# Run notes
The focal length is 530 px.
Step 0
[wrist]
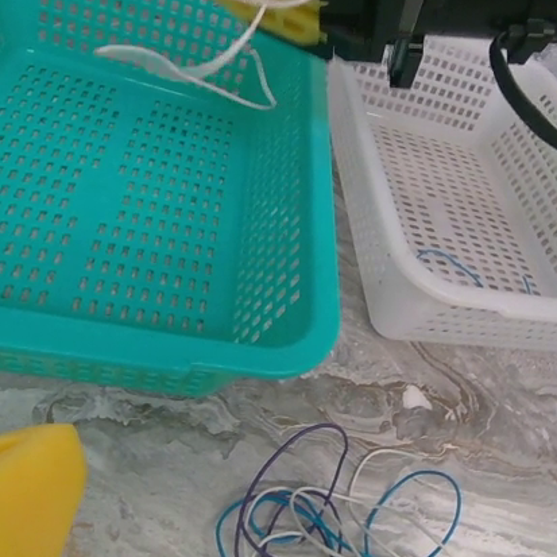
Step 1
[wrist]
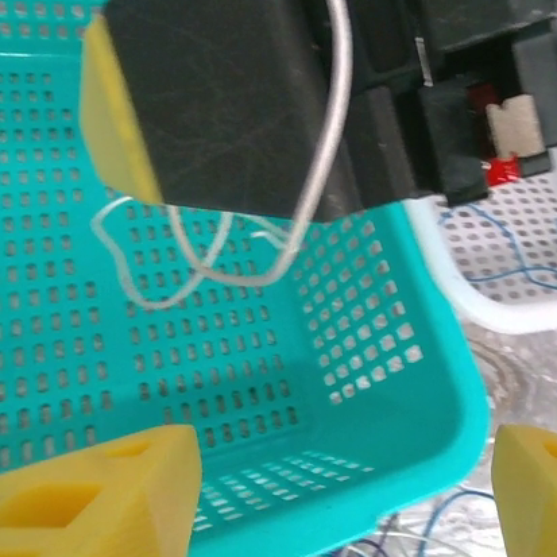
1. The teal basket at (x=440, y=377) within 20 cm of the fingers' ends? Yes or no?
yes
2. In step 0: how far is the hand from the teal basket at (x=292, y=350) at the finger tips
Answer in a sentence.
The gap between the jaw tips and the teal basket at (x=292, y=350) is about 12.7 cm.
